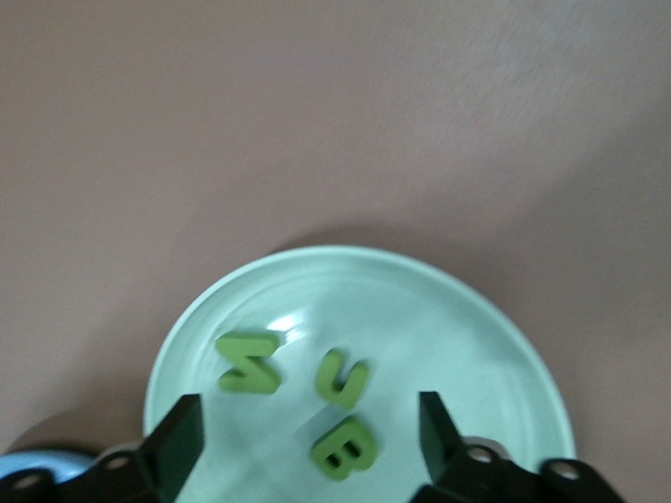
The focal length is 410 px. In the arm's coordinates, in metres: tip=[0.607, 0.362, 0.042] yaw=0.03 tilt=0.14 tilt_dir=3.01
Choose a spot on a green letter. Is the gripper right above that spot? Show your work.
Green letter: at (250, 376)
Spot straight below the gripper: (327, 363)
Offset right in the picture ≈ -0.041 m
Offset up in the picture ≈ -0.009 m
Picture right, in the arm's axes = (cos(yaw), sin(yaw)) = (cos(0.03), sin(0.03)) = (1.000, 0.030)
Picture up, in the arm's axes = (-sin(yaw), cos(yaw)) = (-0.030, 1.000)
Move = offset right × picture right + offset up × picture up = -0.041 × (1.000, 0.030) + (-0.009) × (-0.030, 1.000) = (-0.041, -0.010) m
Goal = tip + move = (0.607, 0.362) + (-0.041, -0.010) = (0.566, 0.352) m
Length of the move = √((-0.041)² + (-0.010)²) = 0.042 m
Lined up (within 0.02 m)? 0.042 ≥ 0.02, so no
